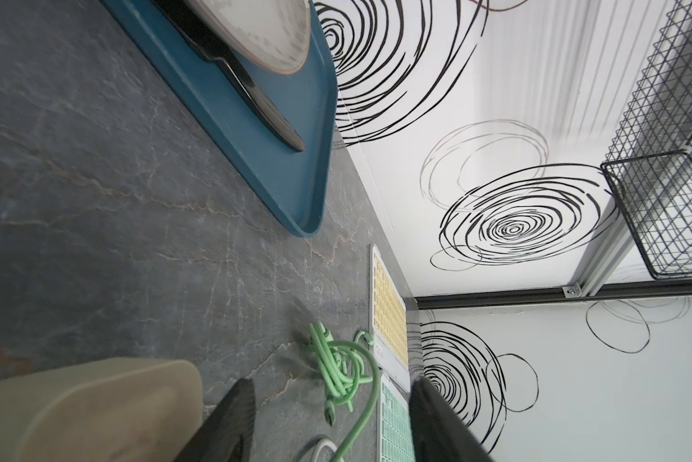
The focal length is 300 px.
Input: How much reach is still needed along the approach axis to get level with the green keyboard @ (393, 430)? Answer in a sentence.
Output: In the pointing direction, the distance still to close between the jaws and the green keyboard @ (393, 430) is 0.173 m.
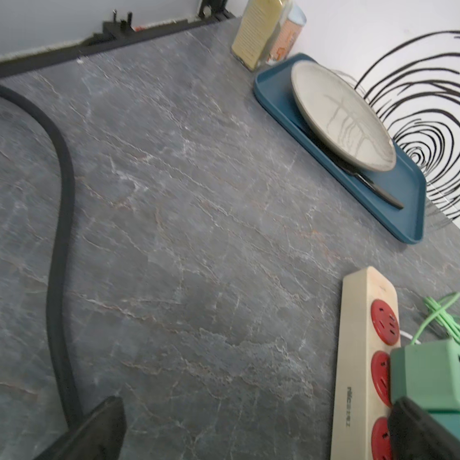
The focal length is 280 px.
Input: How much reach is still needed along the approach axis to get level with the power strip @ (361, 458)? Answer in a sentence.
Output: In the pointing direction, the distance still to close between the jaws and the power strip @ (361, 458) is 0.033 m.
